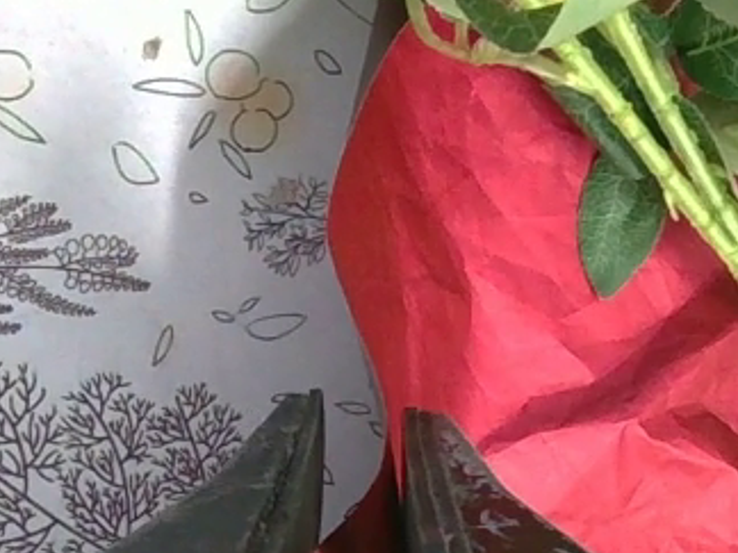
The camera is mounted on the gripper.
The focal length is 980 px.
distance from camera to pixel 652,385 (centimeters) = 20.7
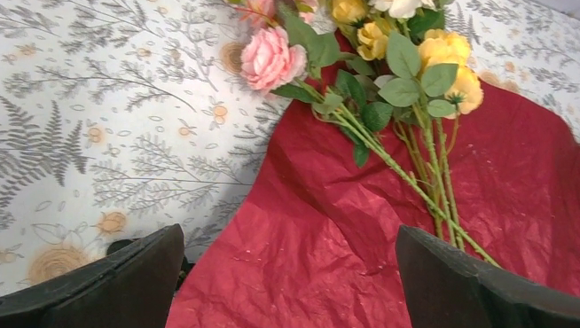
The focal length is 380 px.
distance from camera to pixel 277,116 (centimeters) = 41.1
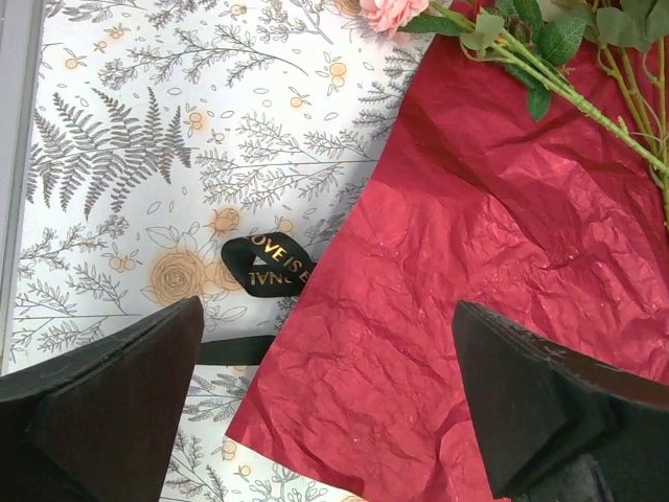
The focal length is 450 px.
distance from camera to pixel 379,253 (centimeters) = 30.7
